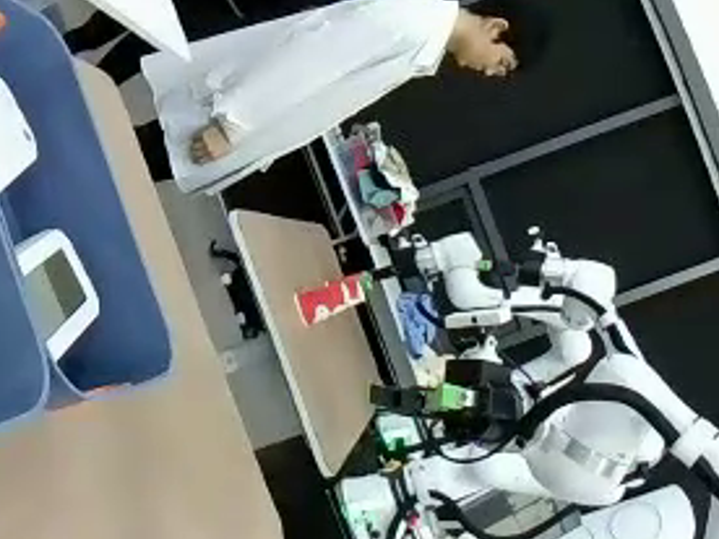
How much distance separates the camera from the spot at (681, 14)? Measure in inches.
170.7

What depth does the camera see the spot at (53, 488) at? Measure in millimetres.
601

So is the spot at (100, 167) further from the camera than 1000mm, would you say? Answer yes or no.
No.

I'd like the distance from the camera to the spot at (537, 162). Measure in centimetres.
474.6

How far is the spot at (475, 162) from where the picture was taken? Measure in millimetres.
4832

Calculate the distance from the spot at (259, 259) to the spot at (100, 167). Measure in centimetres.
142.9

